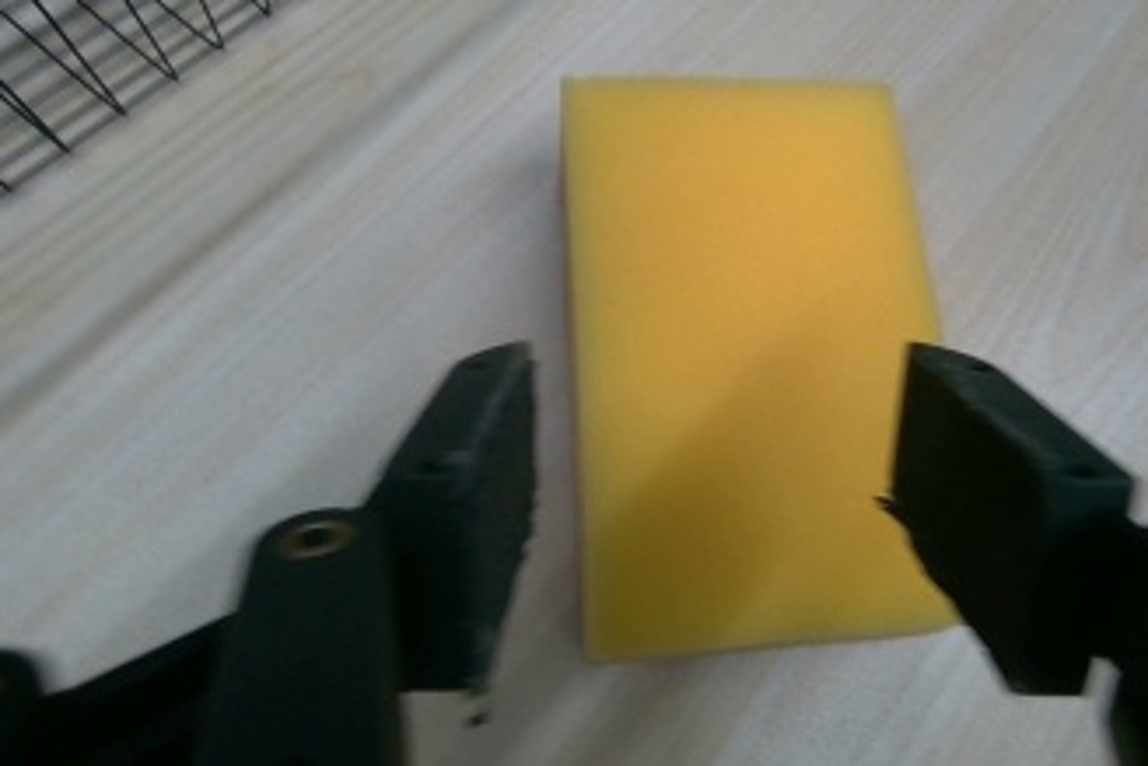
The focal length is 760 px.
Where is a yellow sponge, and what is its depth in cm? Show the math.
Location: (750, 278)
Opposite edges: (744, 80), (770, 643)
Apparent span = √((770 - 744)² + (643 - 80)²) = 564 px
True span ≈ 10.6 cm
Distance = focal length · true span / apparent span = 760 · 10.6 / 564 = 14.3 cm
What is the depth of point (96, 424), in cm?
14.3
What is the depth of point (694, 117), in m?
0.149
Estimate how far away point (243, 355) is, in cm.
15.2
